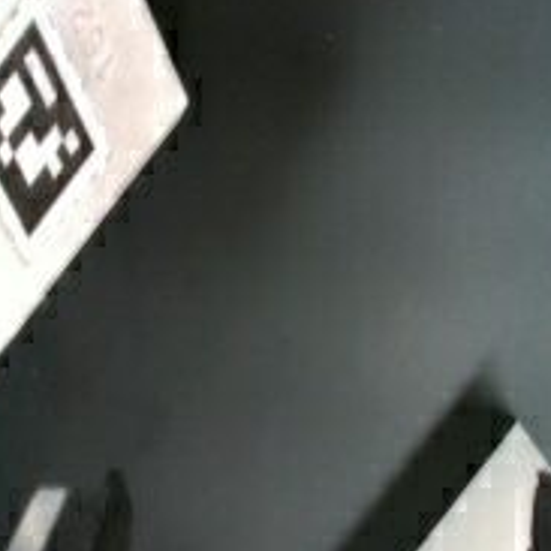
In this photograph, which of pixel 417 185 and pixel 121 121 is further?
pixel 417 185

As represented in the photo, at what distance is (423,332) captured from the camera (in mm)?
158

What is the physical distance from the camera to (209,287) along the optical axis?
6.02 inches

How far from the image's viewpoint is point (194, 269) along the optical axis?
0.498ft

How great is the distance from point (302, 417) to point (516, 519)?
7.0 cm

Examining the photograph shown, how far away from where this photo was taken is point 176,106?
0.112 metres

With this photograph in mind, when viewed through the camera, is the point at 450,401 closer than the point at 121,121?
No

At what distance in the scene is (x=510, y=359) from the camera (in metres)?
0.161

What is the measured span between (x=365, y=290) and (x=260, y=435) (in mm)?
45

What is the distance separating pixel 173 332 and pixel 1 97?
6.2 cm

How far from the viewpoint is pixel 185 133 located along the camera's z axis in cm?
14.6

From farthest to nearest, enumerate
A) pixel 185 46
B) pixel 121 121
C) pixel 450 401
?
1. pixel 450 401
2. pixel 185 46
3. pixel 121 121

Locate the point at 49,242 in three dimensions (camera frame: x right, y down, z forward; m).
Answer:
(-0.053, -0.004, 0.116)

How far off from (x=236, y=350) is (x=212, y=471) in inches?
1.00

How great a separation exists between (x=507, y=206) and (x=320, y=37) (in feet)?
0.227

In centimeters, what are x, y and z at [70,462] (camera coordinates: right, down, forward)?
(-6.6, 3.4, 15.9)

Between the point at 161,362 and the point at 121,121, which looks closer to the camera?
the point at 121,121

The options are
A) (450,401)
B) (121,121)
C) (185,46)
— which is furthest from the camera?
(450,401)

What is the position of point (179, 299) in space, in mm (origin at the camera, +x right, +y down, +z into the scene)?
(-31, 4, 153)

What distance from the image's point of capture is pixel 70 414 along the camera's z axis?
0.157m

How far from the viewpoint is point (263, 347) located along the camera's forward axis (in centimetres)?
15.7

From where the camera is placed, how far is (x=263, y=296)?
15.4 cm
